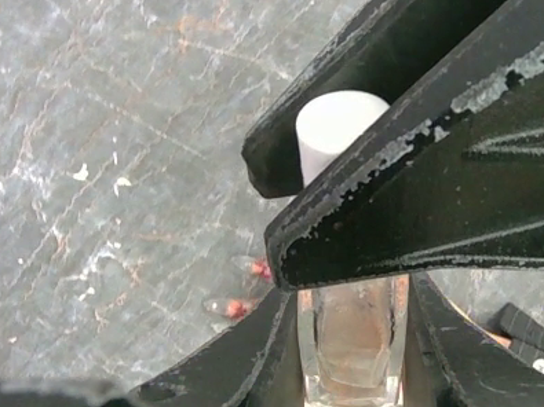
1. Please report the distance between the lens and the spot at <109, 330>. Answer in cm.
36.8 cm
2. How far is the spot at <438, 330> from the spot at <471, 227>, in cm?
1.9 cm
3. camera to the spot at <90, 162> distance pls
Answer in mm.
400 mm
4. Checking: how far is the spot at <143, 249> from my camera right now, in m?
0.388 m
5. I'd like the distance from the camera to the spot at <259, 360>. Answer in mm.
89 mm
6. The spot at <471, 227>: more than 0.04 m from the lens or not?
yes
